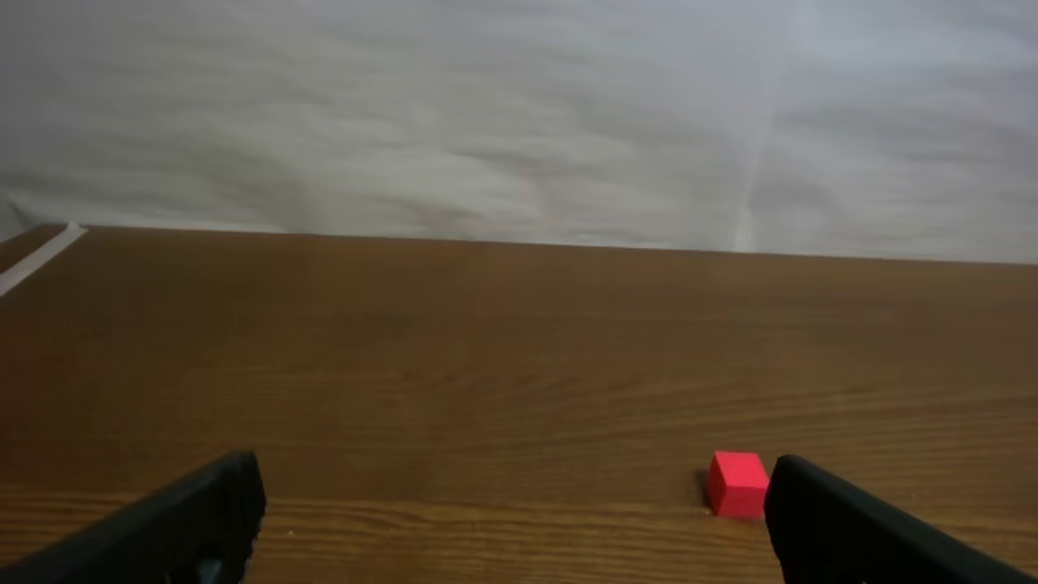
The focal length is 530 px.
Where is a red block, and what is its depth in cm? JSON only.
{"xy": [737, 480], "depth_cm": 30.1}
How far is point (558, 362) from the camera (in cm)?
43.3
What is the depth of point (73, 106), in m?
0.573
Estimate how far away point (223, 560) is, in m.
0.089
